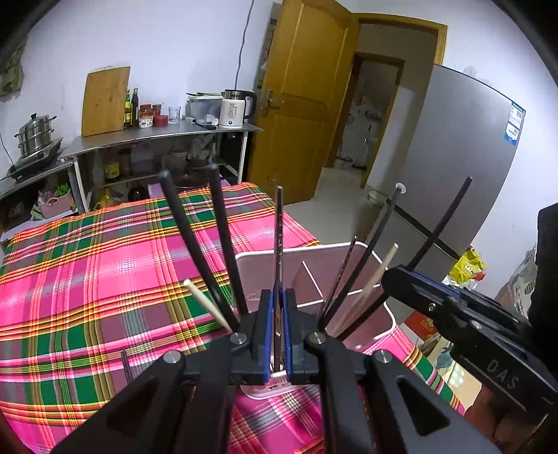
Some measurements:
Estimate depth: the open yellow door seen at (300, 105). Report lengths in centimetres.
I'd estimate 135.5 centimetres.
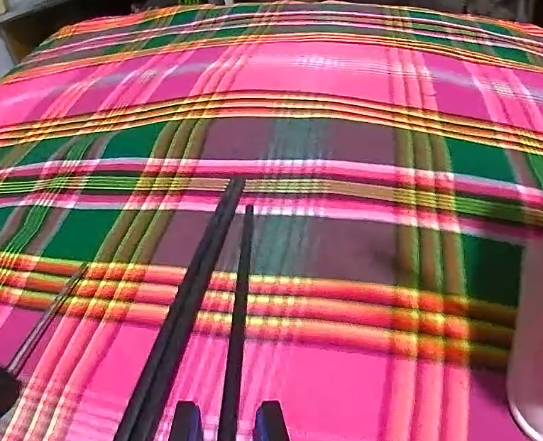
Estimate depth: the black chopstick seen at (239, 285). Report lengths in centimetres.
I'd estimate 17.3 centimetres.
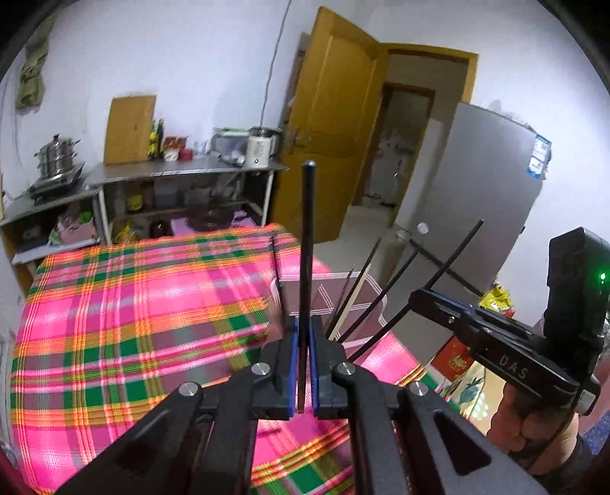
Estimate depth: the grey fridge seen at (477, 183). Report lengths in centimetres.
I'd estimate 76.1 centimetres.
